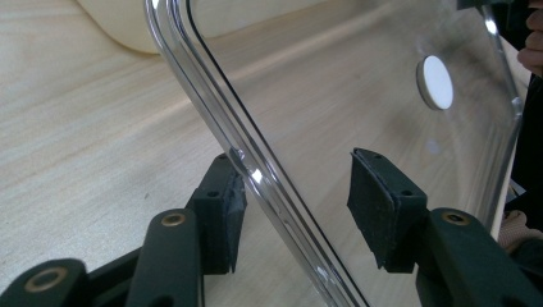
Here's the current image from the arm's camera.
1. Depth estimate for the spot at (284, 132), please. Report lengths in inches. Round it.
~6 inches
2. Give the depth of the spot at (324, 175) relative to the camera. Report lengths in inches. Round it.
~6 inches
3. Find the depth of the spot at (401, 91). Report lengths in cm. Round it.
~24 centimeters
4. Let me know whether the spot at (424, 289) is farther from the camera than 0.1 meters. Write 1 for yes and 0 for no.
0
